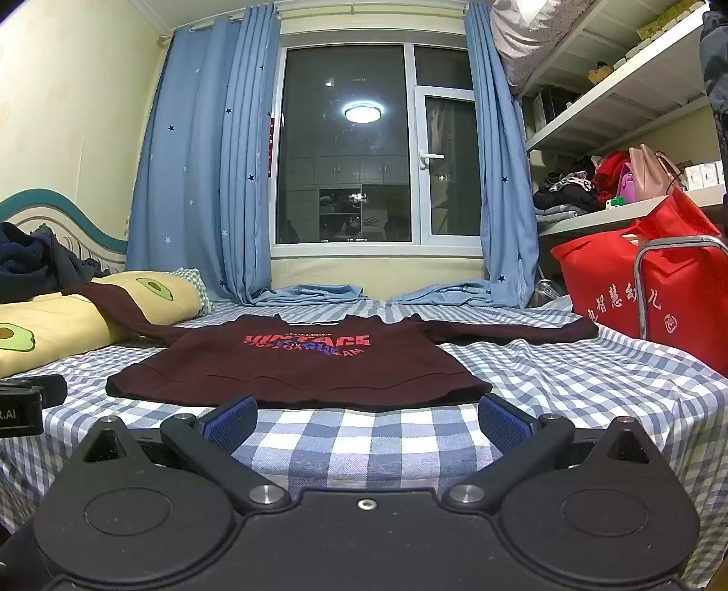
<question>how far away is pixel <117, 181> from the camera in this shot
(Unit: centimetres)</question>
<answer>The depth is 152.6cm.</answer>
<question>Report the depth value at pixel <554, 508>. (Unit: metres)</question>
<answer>Depth: 0.044m.</answer>
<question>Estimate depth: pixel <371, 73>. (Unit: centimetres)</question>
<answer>184.4cm.</answer>
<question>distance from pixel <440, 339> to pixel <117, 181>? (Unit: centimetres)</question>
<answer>It's about 197.1cm.</answer>
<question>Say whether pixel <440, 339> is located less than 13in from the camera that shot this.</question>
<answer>no</answer>
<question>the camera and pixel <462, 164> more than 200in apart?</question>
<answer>no</answer>
